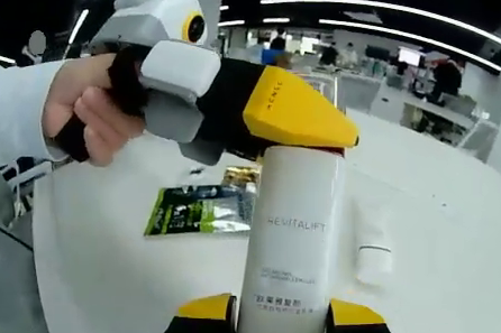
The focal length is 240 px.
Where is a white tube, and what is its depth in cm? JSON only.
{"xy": [294, 227], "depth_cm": 9.1}
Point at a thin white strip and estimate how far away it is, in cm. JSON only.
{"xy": [321, 21], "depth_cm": 440.8}
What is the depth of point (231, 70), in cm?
8.4
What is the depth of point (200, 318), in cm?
7.9
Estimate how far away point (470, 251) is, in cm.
29.5
